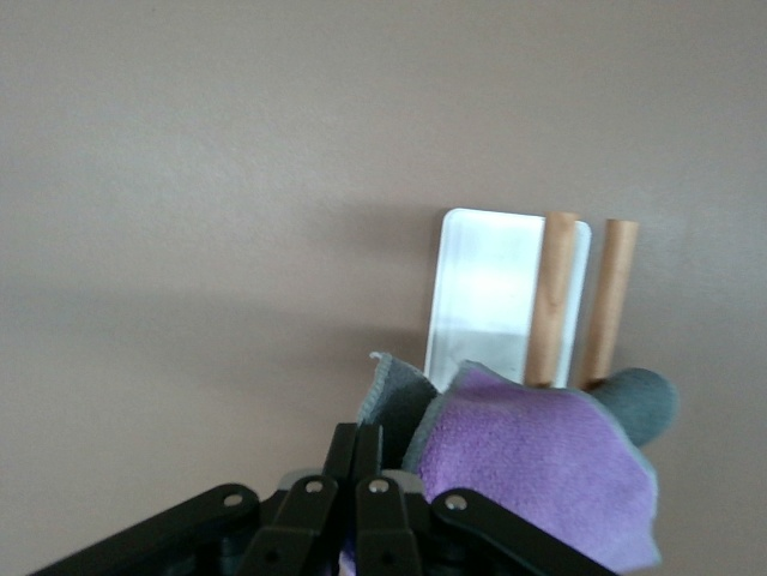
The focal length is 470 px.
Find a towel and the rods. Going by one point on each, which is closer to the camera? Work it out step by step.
Towel: pixel (539, 462), depth ≈ 17.0 cm
Rods: pixel (551, 288), depth ≈ 29.7 cm
Depths: 17.0 < 29.7
Closer: towel
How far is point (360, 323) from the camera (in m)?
0.34
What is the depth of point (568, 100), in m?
0.32
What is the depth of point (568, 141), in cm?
32.4
